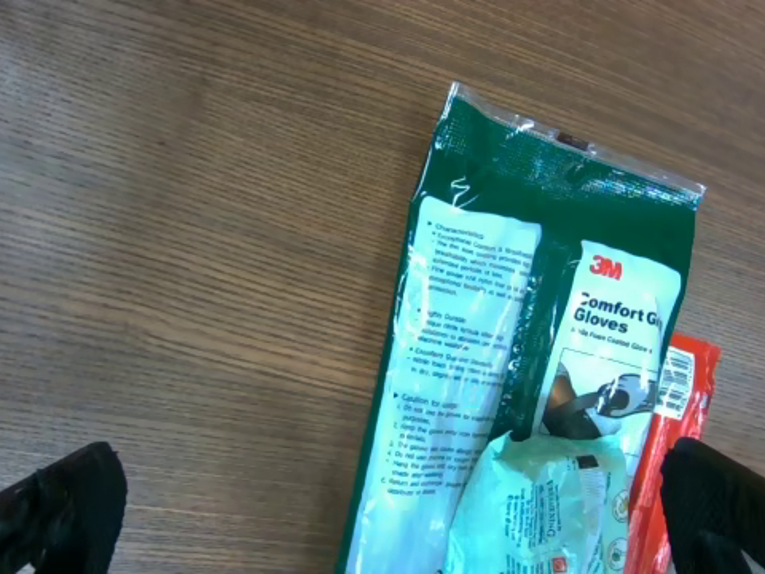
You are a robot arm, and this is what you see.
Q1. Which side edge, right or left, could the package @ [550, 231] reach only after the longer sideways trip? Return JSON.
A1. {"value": "left"}

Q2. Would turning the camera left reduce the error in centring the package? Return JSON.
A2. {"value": "no"}

